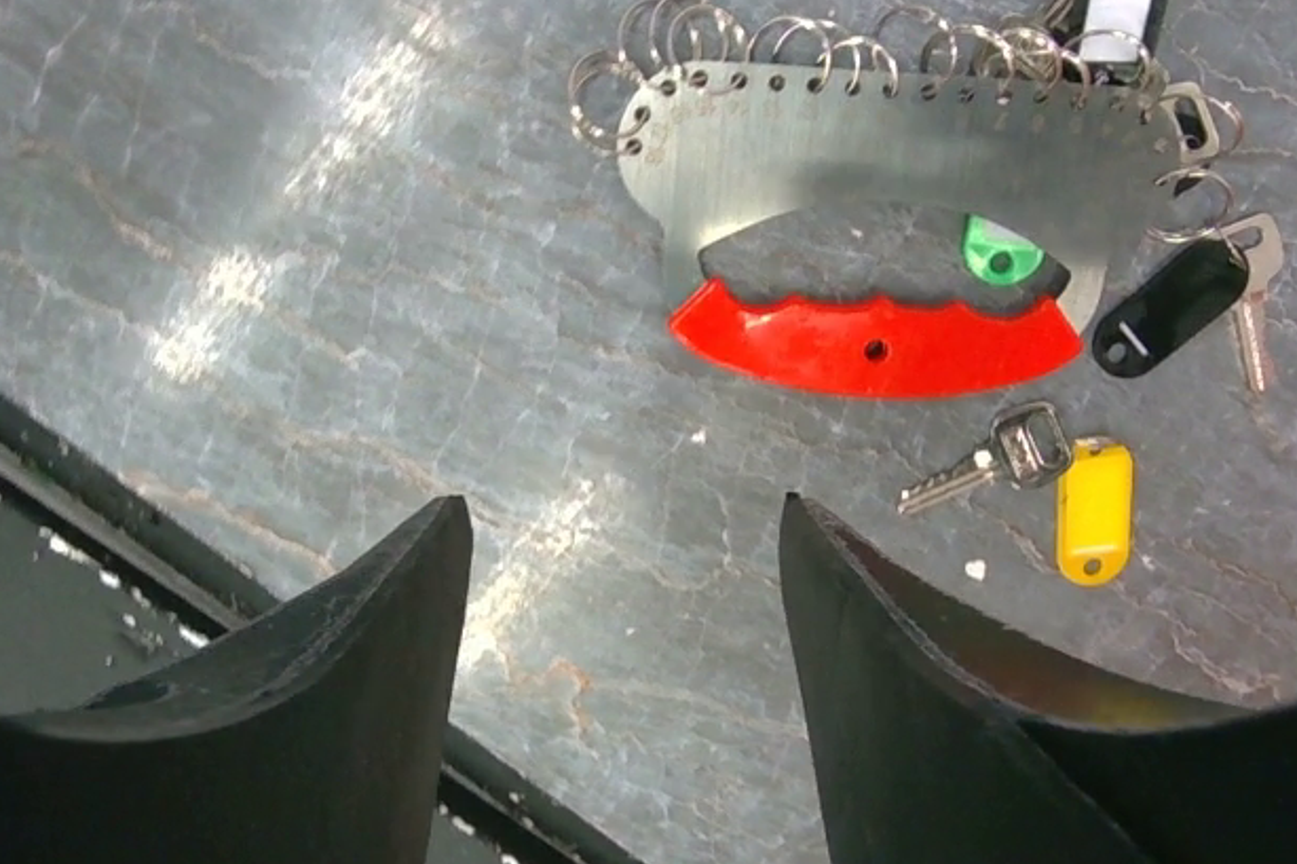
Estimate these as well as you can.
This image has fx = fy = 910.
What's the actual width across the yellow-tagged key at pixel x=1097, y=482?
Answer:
It measures about 0.9 inches.
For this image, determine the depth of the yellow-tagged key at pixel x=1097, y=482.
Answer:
Maybe 10.8 inches.
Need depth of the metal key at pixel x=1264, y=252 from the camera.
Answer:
Roughly 10.3 inches from the viewpoint.
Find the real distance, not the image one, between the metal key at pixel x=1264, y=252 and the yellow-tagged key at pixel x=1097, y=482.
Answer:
Close to 3.2 inches.
